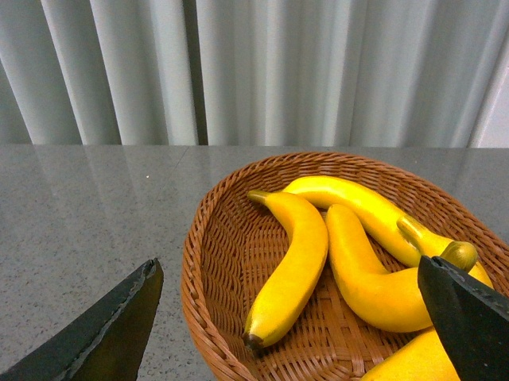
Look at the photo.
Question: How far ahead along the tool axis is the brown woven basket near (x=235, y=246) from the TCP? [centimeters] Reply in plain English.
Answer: About 17.9 cm along the axis.

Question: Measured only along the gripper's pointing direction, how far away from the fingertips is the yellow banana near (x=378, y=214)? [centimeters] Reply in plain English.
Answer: The yellow banana near (x=378, y=214) is 19.7 cm ahead.

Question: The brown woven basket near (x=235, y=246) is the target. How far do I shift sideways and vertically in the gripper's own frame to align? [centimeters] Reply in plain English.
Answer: The gripper should go 2.8 cm left and 13.9 cm down.

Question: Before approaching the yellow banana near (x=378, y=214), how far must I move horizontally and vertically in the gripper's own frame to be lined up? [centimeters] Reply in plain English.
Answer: The alignment correction needed for the yellow banana near (x=378, y=214) in gripper coordinates is 11.9 cm right and 11.2 cm down.

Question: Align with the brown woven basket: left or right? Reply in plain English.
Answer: It's left for the brown woven basket.

